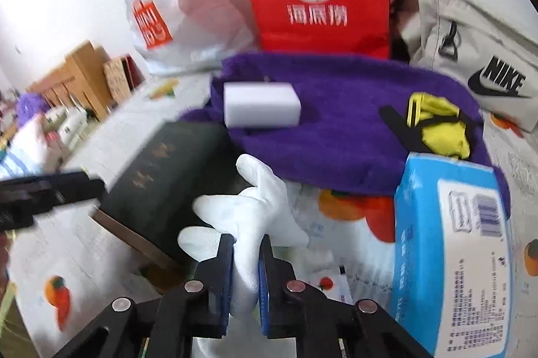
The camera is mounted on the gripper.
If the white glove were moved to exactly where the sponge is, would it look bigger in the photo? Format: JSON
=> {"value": "no"}
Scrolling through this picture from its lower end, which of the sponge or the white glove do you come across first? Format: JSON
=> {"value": "the white glove"}
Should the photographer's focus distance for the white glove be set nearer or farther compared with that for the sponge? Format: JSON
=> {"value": "nearer"}
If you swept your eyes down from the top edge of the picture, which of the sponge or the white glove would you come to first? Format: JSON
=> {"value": "the sponge"}
